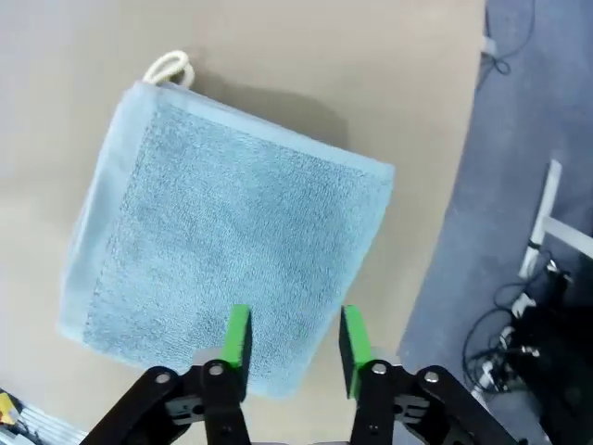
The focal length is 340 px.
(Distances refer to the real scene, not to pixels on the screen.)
The vector from the point at (x=373, y=73) to the point at (x=184, y=343) has a length of 21 centimetres.
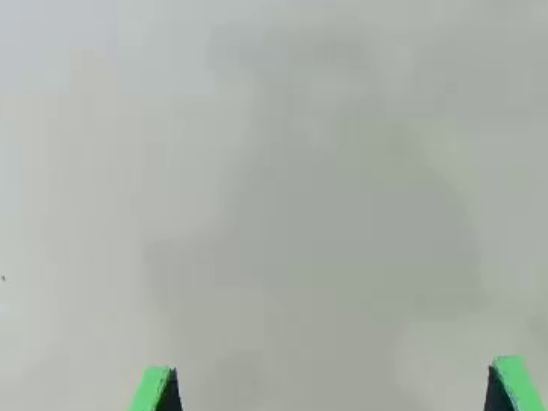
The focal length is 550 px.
The vector from the point at (x=68, y=55) to the point at (x=302, y=338) has a length of 21 centimetres.
